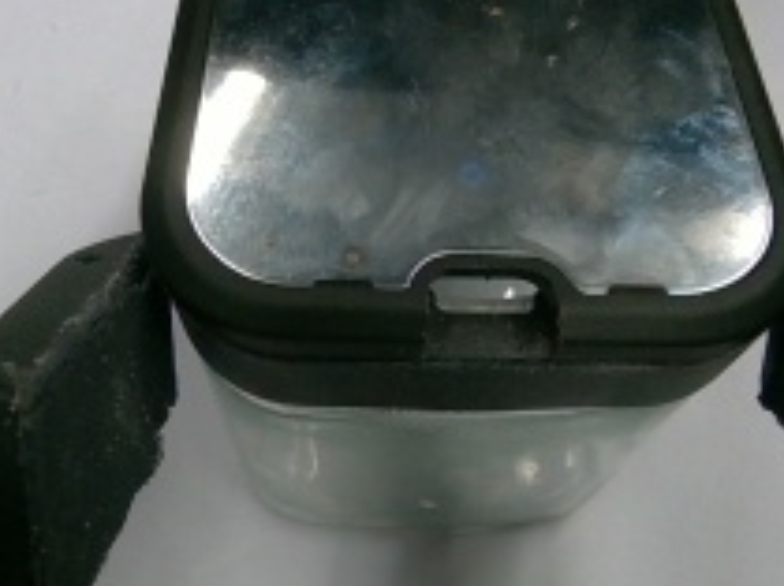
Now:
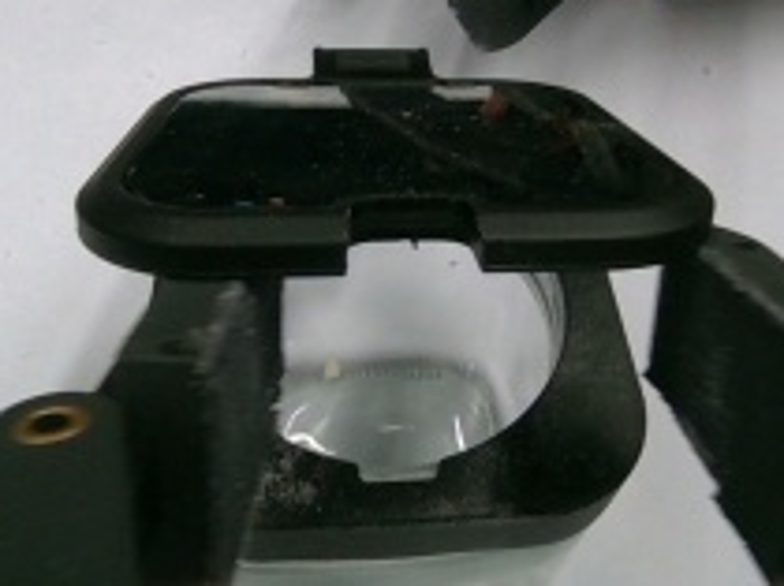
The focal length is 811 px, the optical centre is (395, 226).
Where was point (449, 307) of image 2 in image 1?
hidden
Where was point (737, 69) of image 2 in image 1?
out of view
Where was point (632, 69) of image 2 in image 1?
out of view
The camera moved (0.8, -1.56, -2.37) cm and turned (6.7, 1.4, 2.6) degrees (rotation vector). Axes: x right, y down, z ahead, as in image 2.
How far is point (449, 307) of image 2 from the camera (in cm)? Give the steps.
In image 1: hidden, so can't triangulate
Depth ~ 22.6 cm
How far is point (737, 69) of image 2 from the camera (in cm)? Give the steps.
In image 1: out of view, so can't triangulate
Depth ~ 29.7 cm
